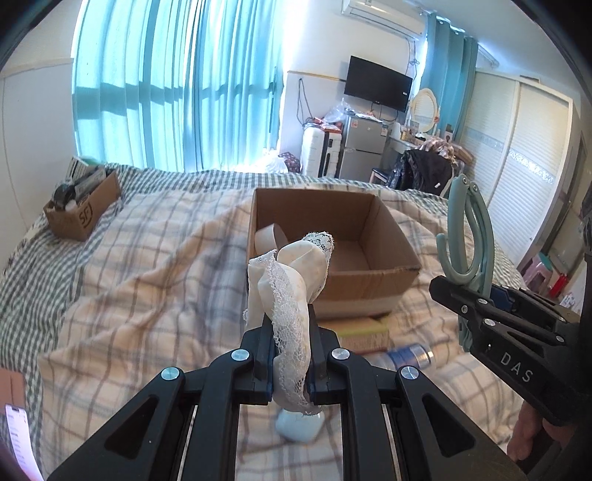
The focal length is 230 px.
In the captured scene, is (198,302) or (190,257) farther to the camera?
(190,257)

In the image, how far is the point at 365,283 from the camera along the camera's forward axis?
24.6 cm

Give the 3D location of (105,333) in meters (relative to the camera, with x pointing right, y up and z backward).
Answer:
(-0.235, -0.103, -0.211)

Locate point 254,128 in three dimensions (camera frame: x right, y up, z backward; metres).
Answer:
(-0.333, 1.266, -2.046)

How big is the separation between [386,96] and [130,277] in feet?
8.260

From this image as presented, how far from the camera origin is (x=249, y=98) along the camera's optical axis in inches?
72.18

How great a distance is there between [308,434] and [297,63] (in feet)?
7.884

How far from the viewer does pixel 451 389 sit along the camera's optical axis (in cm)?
18.2

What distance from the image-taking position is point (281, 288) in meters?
0.094

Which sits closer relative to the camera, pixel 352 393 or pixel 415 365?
pixel 352 393

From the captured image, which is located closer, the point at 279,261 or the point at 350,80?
the point at 279,261

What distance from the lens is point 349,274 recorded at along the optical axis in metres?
0.235

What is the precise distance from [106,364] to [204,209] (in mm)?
369

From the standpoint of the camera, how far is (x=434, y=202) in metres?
0.629

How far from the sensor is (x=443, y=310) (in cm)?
31.4

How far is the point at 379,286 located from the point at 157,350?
0.293 m

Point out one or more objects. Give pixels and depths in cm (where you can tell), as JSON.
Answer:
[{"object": "blurred bottle", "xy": [405, 353], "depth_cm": 21.7}, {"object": "plaid blanket", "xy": [148, 296], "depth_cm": 29.1}, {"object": "cream lace garment", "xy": [292, 296]}, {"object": "open cardboard box", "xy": [370, 274], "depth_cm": 23.8}]

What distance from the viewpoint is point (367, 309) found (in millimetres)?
285
